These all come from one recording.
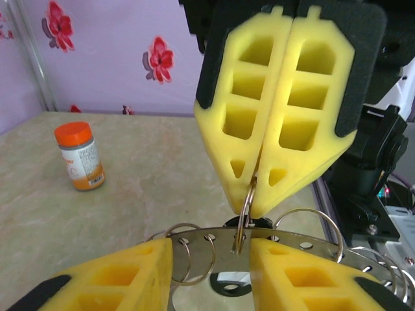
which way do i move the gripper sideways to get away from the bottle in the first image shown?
right

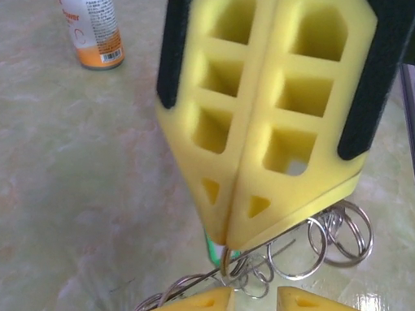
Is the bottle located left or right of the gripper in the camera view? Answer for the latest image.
left

